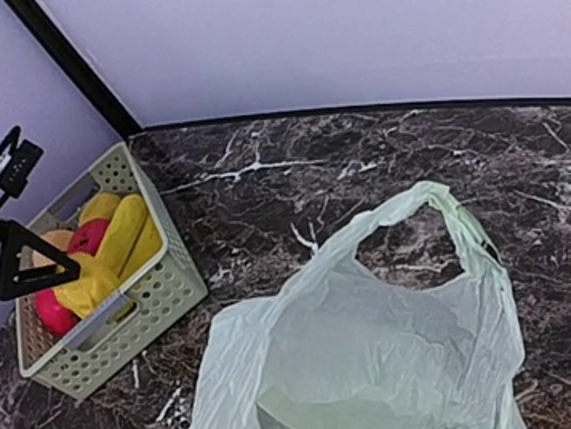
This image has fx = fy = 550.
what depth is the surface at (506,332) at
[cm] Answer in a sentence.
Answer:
The surface at (506,332) appears at a camera distance of 30.6 cm.
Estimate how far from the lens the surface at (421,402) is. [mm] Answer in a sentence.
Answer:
The estimated depth of the surface at (421,402) from the camera is 341 mm.
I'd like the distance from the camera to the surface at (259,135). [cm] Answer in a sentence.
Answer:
The surface at (259,135) lies at roughly 71.2 cm from the camera.
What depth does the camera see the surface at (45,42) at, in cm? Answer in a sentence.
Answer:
Looking through the camera, the surface at (45,42) is about 83.4 cm away.
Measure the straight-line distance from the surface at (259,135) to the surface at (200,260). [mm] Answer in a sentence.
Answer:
Measured point to point, the surface at (259,135) and the surface at (200,260) are 197 mm apart.
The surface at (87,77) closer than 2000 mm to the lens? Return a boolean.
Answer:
True
